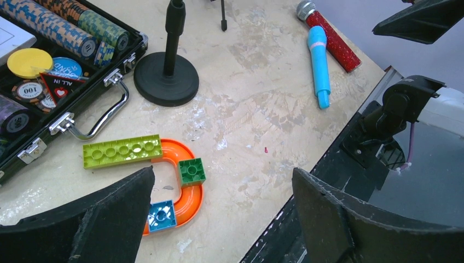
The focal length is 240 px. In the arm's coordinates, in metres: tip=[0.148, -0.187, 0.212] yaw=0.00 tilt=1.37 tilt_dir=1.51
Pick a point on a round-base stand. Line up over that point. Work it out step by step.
Round-base stand: pixel (168, 90)
Going straight down, the gripper lands at: (182, 221)
Error right in the image ≈ -0.047 m
Error up in the image ≈ 0.200 m
Image right, in the arm's axes = (cos(yaw), sin(yaw)) = (cos(0.00), sin(0.00)) = (1.000, 0.000)
Image up, in the arm's axes = (-sin(yaw), cos(yaw)) = (0.000, 1.000)
Move = error right * image right + error up * image up = -0.047 * (1.000, 0.000) + 0.200 * (0.000, 1.000) = (-0.047, 0.200) m
Target = tip + move = (0.148, -0.187) + (-0.047, 0.200) = (0.101, 0.013) m
Distance to move = sqrt((-0.047)^2 + 0.200^2) = 0.205 m
Lined up before moving (within 0.02 m)? 0.205 >= 0.02, so no
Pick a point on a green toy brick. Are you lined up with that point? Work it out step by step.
Green toy brick: pixel (108, 153)
Going straight down, the gripper lands at: (182, 221)
Error right in the image ≈ -0.107 m
Error up in the image ≈ 0.077 m
Image right, in the arm's axes = (cos(yaw), sin(yaw)) = (cos(0.00), sin(0.00)) = (1.000, 0.000)
Image up, in the arm's axes = (-sin(yaw), cos(yaw)) = (0.000, 1.000)
Move = error right * image right + error up * image up = -0.107 * (1.000, 0.000) + 0.077 * (0.000, 1.000) = (-0.107, 0.077) m
Target = tip + move = (0.148, -0.187) + (-0.107, 0.077) = (0.041, -0.110) m
Distance to move = sqrt((-0.107)^2 + 0.077^2) = 0.132 m
Lined up (within 0.02 m)? 0.132 >= 0.02, so no
